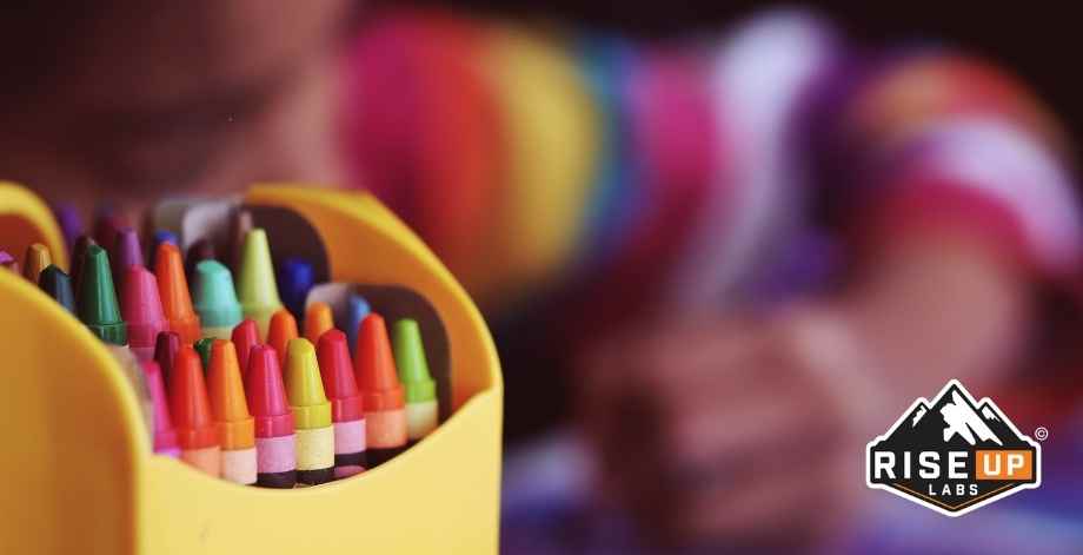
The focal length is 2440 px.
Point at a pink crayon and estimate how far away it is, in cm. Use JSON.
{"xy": [160, 413], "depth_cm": 43.9}
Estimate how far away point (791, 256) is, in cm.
51.5
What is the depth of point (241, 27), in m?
0.51
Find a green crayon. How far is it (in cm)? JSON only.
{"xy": [416, 380], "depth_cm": 48.9}
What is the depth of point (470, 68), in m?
0.52
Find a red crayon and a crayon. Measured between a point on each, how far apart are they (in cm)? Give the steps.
Red crayon: pixel (343, 403), depth ≈ 47.1 cm
Crayon: pixel (379, 392), depth ≈ 47.9 cm
Difference in the image plane ≈ 0.7 cm
Depth difference = 47.9 - 47.1 = 0.8 cm
Total distance = sqrt(difference in the image plane^2 + depth difference^2) = sqrt(0.7^2 + 0.8^2) = 1.1 cm
